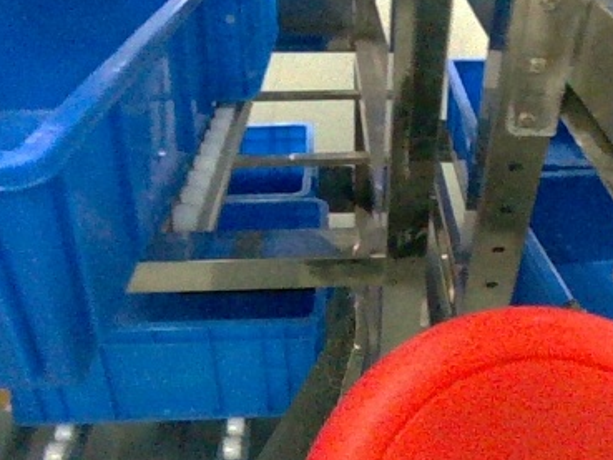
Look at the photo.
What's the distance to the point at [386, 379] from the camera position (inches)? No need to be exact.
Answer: 3
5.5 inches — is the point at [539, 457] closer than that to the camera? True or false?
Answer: true
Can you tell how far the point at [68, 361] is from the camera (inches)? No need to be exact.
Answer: 18
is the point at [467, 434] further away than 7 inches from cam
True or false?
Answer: false
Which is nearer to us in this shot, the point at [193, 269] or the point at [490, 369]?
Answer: point at [490, 369]
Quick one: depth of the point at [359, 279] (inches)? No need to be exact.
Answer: 24
